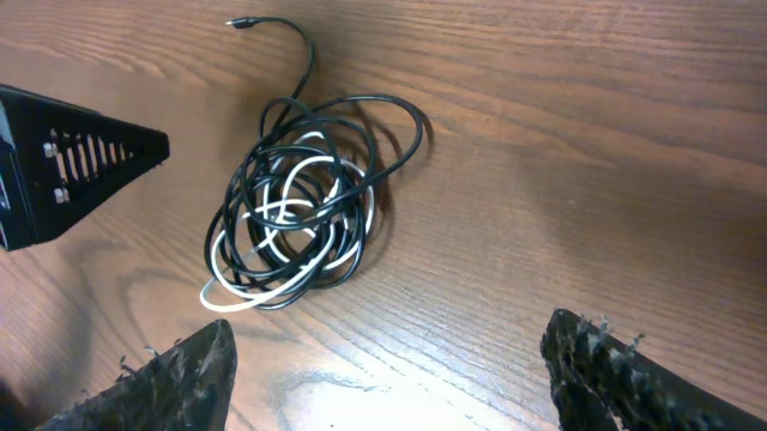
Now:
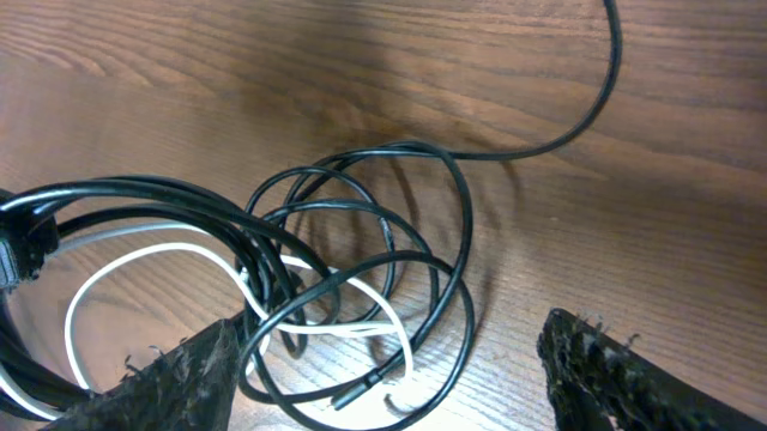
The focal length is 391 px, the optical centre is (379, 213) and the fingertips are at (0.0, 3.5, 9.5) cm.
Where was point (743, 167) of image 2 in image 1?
[738, 158]
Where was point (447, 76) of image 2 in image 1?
[479, 80]
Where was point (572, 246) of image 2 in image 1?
[587, 224]
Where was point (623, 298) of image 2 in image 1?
[633, 269]
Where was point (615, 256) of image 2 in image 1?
[625, 233]
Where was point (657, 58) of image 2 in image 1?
[663, 66]
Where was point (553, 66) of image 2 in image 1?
[573, 72]
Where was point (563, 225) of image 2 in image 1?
[580, 207]
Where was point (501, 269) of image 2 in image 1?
[525, 244]
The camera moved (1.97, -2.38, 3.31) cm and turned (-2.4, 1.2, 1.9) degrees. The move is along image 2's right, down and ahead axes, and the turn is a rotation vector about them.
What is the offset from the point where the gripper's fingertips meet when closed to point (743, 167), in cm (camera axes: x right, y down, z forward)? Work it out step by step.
Match in image 1: (738, 158)
Lens distortion: small
With the camera's turn undone = (738, 158) rotated by (2.4, -1.2, -1.9) degrees = (723, 131)
Parallax in y = 131 - 167 = -36 px
Pixels from centre = 131 - 213 = -82 px
Depth = (focal length * move down - pixels from centre * move ahead) / parallax = (391 * (-2.38) - (-82) * 3.31) / (-36) = (-930.58 - (-271.42)) / (-36) = -659.16 / (-36) = 18.3 cm
Right of the camera: about 17.3 cm
Down from the camera: about -2.2 cm
From the fingertips = (right, down, depth) - fingertips = (17.3, -2.2, 18.3) - (0.0, 3.5, 9.5) = (17.3, -5.7, 8.8) cm
If I closed now, would that point be between the fingertips? no
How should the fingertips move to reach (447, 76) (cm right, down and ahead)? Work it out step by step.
Match in image 1: (479, 80)
Lens distortion: small
With the camera's turn undone = (479, 80) rotated by (2.4, -1.2, -1.9) degrees = (467, 59)
Parallax in x = 467 - 447 = 20 px
Pixels from centre = 467 - 379 = 88 px
Depth = (focal length * move right - pixels from centre * move ahead) / parallax = (391 * 1.97 - 88 * 3.31) / 20 = (770.27 - 291.28) / 20 = 478.99 / 20 = 23.9 cm
Right of the camera = (x - centre x) * depth / focal length = (447 - 379) * 23.9 / 391 = 4.2 cm
Down from the camera = (y - centre y) * depth / focal length = (76 - 213) * 23.9 / 391 = -8.4 cm
From the fingertips = (right, down, depth) - fingertips = (4.2, -8.4, 23.9) - (0.0, 3.5, 9.5) = (4.2, -11.9, 14.4) cm
If I closed now, would that point be between the fingertips? no
